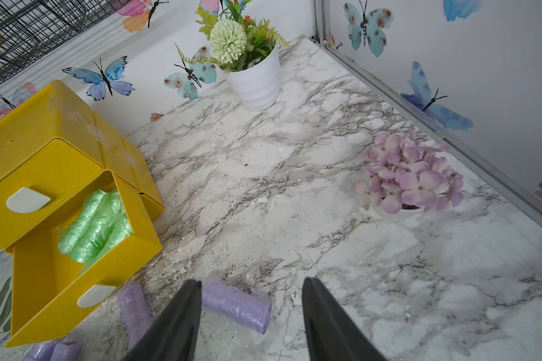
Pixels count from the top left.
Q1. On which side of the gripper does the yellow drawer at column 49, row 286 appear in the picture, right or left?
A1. Left.

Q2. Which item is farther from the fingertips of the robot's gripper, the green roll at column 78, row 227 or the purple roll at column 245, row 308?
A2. The green roll.

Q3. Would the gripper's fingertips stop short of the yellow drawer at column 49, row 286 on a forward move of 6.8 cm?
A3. Yes.

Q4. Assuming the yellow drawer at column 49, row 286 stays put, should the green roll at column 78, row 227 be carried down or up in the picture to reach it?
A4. Down.

